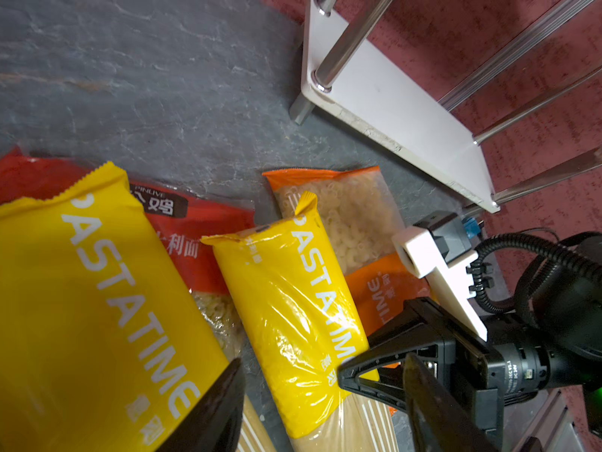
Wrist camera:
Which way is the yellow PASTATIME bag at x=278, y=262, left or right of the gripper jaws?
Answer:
left
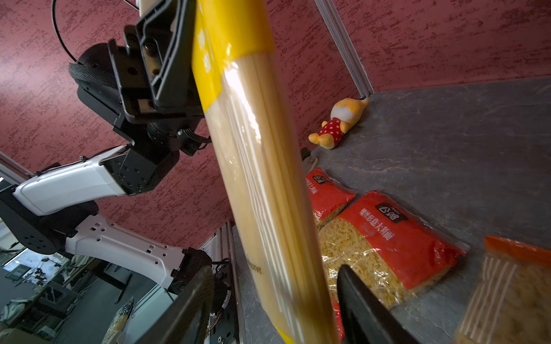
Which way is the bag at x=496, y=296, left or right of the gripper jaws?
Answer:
right
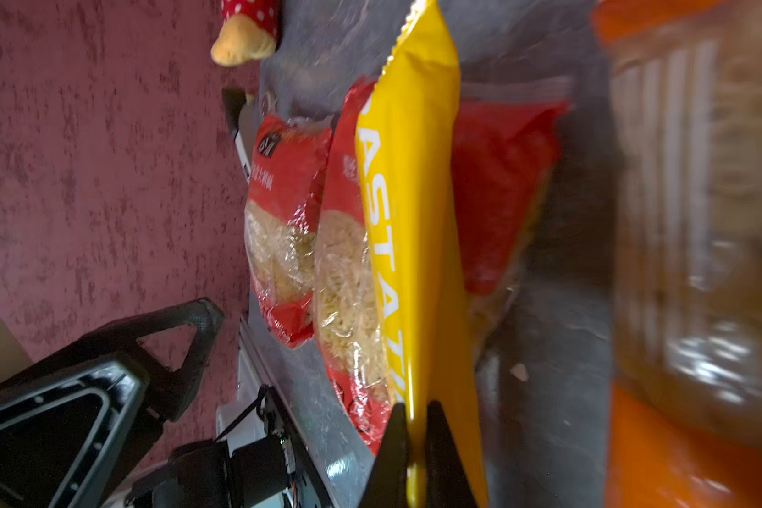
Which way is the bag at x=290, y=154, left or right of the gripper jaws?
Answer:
left
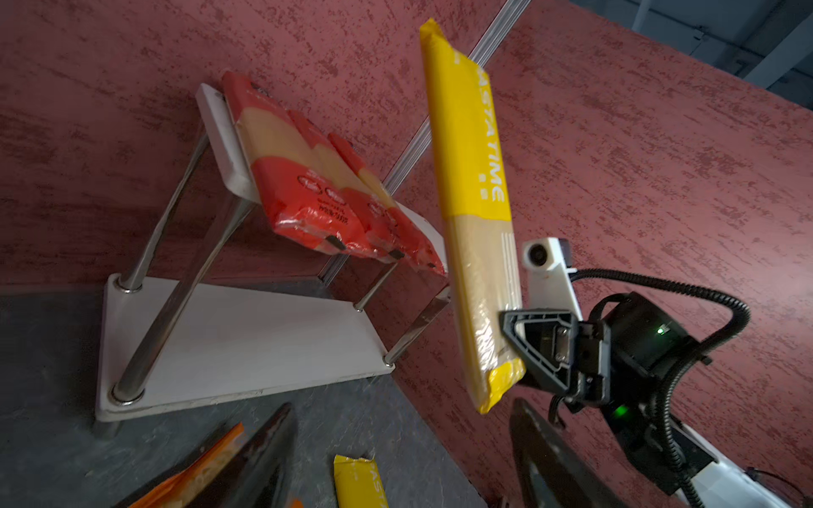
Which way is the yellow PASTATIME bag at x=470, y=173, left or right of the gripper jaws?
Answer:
right
